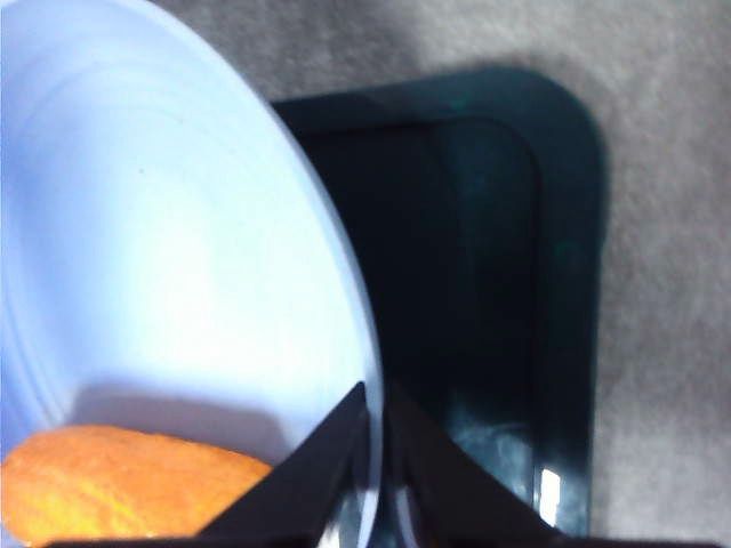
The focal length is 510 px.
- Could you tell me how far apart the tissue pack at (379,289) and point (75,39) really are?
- I don't see any tissue pack in this image.
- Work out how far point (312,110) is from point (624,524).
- roughly 12.7 centimetres
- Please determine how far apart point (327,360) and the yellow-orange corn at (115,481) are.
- It comes to 6.8 centimetres.
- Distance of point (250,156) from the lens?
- Its depth is about 12.6 centimetres.
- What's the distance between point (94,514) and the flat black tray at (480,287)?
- They're about 11.7 centimetres apart.
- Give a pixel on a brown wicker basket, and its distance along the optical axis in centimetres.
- I can't spot any brown wicker basket.
